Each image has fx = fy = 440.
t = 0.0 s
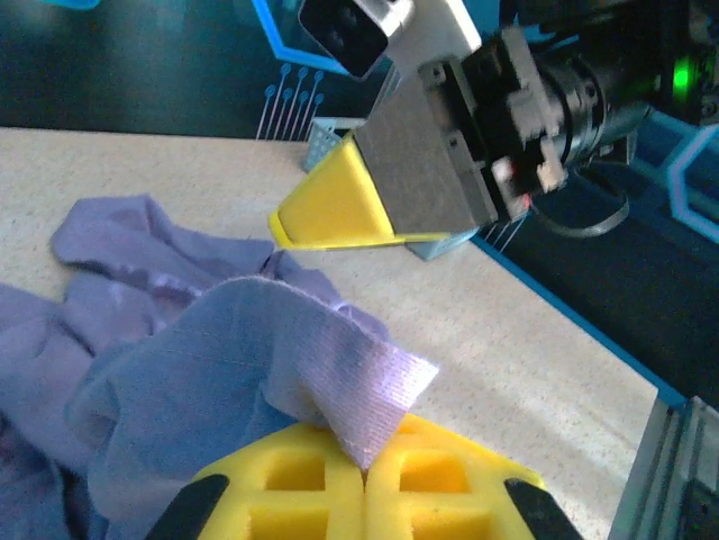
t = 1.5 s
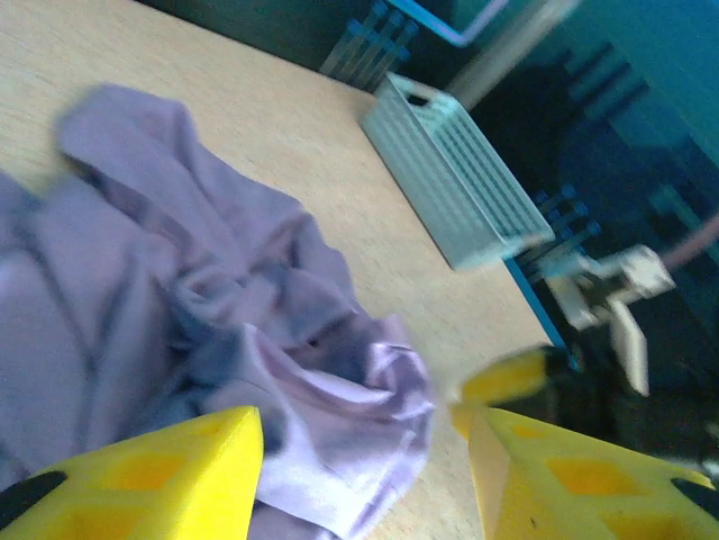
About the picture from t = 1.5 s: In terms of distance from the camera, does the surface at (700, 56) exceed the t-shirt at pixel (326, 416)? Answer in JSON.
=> {"value": true}
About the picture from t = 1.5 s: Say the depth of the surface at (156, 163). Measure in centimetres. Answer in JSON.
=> {"value_cm": 33.2}
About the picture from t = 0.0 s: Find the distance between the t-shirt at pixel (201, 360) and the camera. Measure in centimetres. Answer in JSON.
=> {"value_cm": 11.8}
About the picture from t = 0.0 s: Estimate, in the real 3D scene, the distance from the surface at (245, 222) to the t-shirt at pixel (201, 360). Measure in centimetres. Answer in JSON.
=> {"value_cm": 43.7}
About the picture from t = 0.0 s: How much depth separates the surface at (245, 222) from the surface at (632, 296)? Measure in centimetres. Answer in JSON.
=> {"value_cm": 14.2}
